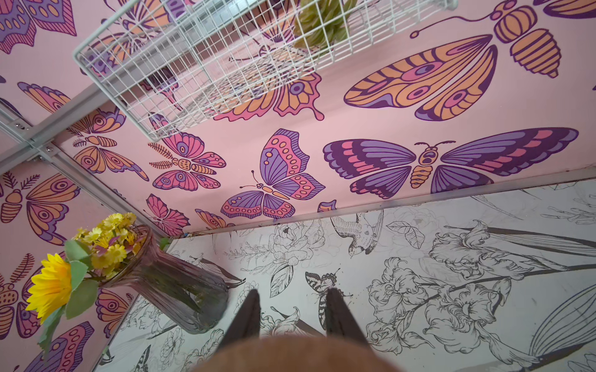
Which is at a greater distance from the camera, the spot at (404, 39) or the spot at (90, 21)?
The spot at (90, 21)

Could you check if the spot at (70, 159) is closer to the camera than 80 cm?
Yep

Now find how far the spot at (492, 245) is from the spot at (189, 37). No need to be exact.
Approx. 51 cm

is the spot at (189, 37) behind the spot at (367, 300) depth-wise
Nope

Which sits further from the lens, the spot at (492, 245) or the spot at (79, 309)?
The spot at (492, 245)

